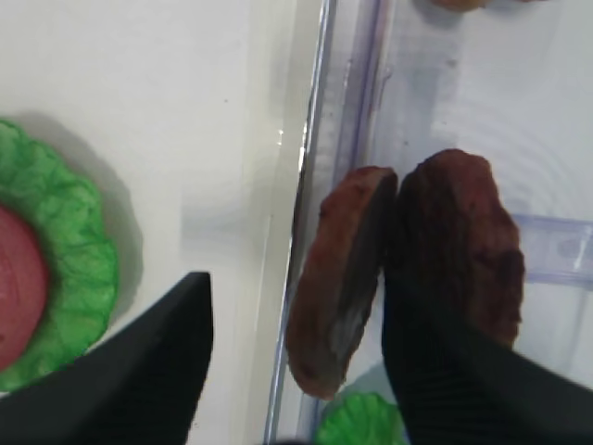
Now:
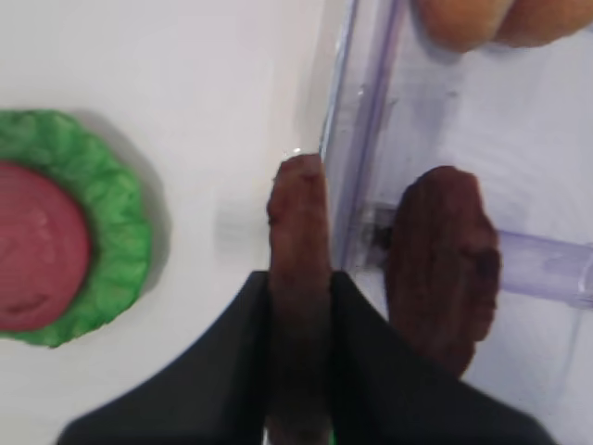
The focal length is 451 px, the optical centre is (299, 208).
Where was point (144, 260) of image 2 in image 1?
[111, 284]
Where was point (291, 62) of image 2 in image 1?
[263, 39]
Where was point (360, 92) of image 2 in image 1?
[349, 66]
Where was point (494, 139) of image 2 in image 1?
[504, 110]
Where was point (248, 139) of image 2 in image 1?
[222, 133]
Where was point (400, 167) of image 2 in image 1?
[398, 151]
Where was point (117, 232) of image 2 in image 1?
[77, 254]
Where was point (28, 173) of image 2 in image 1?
out of view
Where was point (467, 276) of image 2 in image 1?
[487, 287]
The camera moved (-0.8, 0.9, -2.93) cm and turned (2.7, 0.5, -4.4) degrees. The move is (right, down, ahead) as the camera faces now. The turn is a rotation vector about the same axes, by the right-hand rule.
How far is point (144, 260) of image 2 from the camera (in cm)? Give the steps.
Match in image 1: (111, 284)
Lens distortion: small
Corrected for the turn = (111, 284) rotated by (-2.7, -0.5, 4.4) degrees = (99, 291)
Shift in x = 99 - 144 = -45 px
Pixels from centre = 99 - 299 = -200 px
Depth = (focal length * move right - pixels from centre * move ahead) / shift = (451 * (-0.8) - (-200) * (-2.93)) / (-45) = (-360.8 - 586) / (-45) = -946.8 / (-45) = 21.0 cm
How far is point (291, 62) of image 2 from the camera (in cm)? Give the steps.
Match in image 1: (263, 39)
Lens distortion: small
Corrected for the turn = (263, 39) rotated by (-2.7, -0.5, 4.4) degrees = (272, 60)
Shift in x = 272 - 291 = -19 px
Pixels from centre = 272 - 299 = -27 px
Depth = (focal length * move right - pixels from centre * move ahead) / shift = (451 * (-0.8) - (-27) * (-2.93)) / (-19) = (-360.8 - 79.11) / (-19) = -439.91 / (-19) = 23.2 cm
